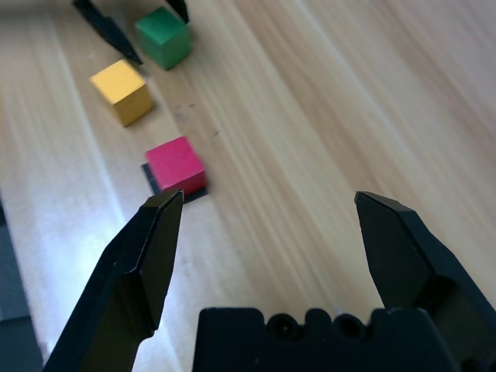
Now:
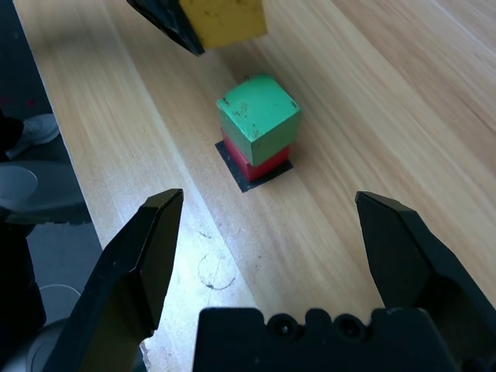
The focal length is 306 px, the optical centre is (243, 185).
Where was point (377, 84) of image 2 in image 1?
[289, 129]
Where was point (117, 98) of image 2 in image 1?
[51, 108]
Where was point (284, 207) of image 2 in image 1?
[196, 228]
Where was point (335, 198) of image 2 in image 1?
[242, 224]
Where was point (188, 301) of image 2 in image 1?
hidden
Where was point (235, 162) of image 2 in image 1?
[158, 184]
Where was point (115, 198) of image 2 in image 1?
[36, 207]
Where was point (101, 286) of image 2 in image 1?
on the gripper
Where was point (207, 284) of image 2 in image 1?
hidden
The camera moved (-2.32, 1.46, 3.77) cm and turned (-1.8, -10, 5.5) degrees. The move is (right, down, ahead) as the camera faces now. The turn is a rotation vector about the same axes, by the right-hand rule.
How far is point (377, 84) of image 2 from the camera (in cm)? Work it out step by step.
Same point in image 1: (289, 129)
Lens distortion: small
With the camera's turn undone = (289, 129) rotated by (1.8, 10, -5.5) degrees = (340, 109)
Shift in x = 340 - 377 = -37 px
Pixels from centre = 340 - 243 = 97 px
Depth = (focal length * move right - pixels from centre * move ahead) / shift = (306 * (-2.32) - 97 * 3.77) / (-37) = (-709.92 - 365.69) / (-37) = -1075.61 / (-37) = 29.1 cm
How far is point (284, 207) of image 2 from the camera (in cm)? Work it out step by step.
Same point in image 1: (196, 228)
Lens distortion: small
With the camera's turn undone = (196, 228) rotated by (1.8, 10, -5.5) degrees = (254, 220)
Shift in x = 254 - 284 = -30 px
Pixels from centre = 254 - 243 = 11 px
Depth = (focal length * move right - pixels from centre * move ahead) / shift = (306 * (-2.32) - 11 * 3.77) / (-30) = (-709.92 - 41.47) / (-30) = -751.39 / (-30) = 25.0 cm
